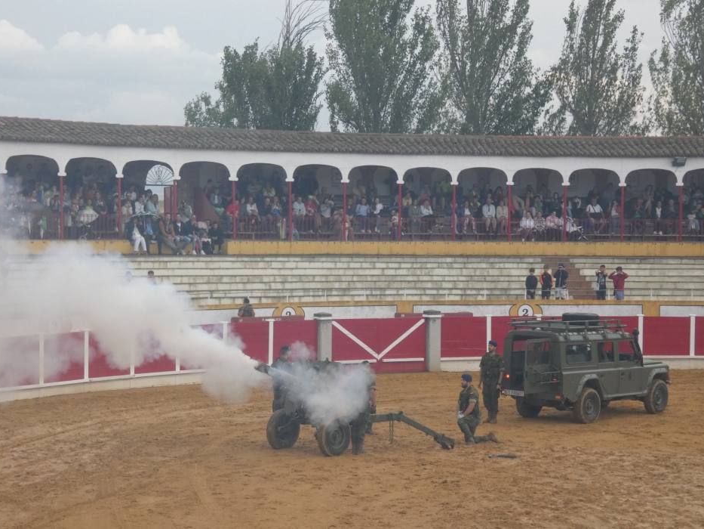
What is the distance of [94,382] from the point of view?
73.9 feet

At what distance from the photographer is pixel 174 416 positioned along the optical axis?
64.7 ft

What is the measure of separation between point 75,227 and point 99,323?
14.9 metres

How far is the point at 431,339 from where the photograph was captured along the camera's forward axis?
89.3 feet

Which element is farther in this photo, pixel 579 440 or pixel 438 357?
pixel 438 357

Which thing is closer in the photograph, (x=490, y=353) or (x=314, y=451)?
(x=314, y=451)

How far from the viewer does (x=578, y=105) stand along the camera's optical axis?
53791 mm

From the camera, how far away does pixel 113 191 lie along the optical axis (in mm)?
34723

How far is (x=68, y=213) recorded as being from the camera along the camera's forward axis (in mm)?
31638

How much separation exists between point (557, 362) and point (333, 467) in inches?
235

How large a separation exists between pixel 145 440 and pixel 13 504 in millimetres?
4503

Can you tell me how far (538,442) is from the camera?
1702 cm

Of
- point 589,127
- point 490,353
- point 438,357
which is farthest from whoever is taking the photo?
point 589,127

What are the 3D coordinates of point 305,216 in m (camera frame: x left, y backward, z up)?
(1.81, -35.11, 1.89)

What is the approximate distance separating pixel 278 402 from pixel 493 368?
522 centimetres

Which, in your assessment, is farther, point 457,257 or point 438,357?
point 457,257

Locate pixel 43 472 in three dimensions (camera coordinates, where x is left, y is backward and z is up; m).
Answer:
(5.01, -14.42, -3.37)

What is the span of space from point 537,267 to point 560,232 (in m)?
2.56

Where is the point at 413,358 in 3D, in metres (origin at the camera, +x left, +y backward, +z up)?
(-1.86, -27.13, -2.85)

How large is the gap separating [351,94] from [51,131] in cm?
2181

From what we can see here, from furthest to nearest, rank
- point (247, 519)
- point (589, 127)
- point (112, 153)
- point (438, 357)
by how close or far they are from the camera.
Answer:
point (589, 127) > point (112, 153) > point (438, 357) > point (247, 519)

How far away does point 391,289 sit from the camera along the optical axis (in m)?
32.8

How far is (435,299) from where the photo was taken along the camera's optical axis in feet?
104
